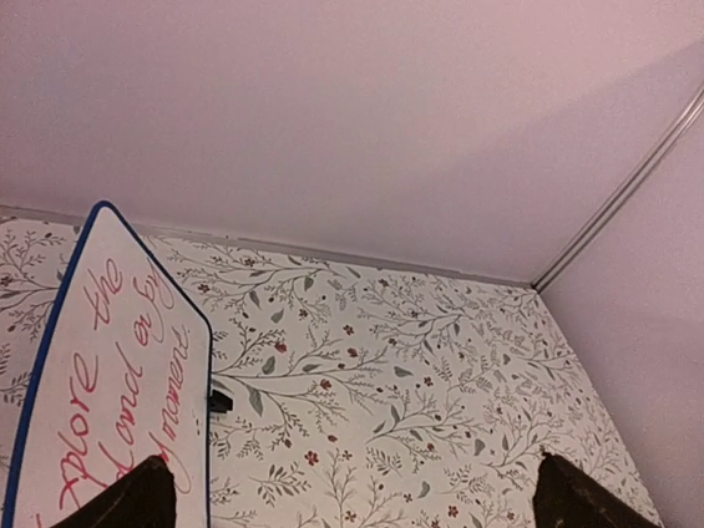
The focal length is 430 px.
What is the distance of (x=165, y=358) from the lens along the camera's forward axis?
353 millimetres

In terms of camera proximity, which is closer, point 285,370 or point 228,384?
point 228,384

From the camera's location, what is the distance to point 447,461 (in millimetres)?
517

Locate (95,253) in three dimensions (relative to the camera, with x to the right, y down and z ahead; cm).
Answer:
(-20.2, -0.9, 29.3)

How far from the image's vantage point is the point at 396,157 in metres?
0.625

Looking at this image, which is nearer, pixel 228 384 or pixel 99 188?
pixel 228 384

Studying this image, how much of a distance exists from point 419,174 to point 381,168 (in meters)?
0.069

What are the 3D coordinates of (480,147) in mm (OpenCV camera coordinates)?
(209, -190, 655)

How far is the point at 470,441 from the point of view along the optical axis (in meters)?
0.560

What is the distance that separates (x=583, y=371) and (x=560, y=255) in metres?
0.300

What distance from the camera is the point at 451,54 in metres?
0.514

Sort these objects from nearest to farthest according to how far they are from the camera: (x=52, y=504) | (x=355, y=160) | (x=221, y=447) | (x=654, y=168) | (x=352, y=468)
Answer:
(x=52, y=504) → (x=221, y=447) → (x=352, y=468) → (x=355, y=160) → (x=654, y=168)

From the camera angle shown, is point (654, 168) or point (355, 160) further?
point (654, 168)

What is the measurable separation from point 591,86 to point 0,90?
0.872m

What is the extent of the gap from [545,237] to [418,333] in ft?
1.453

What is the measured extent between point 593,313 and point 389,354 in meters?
0.602

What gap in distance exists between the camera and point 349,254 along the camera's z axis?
0.756 meters

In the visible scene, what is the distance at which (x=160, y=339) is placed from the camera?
354 millimetres

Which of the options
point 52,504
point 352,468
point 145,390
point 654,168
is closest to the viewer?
point 52,504

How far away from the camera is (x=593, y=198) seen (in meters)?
0.856

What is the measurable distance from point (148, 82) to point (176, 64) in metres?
0.040

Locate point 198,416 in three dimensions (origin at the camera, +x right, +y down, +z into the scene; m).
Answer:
(-0.149, 0.148, 0.377)

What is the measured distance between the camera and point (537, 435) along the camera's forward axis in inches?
24.83
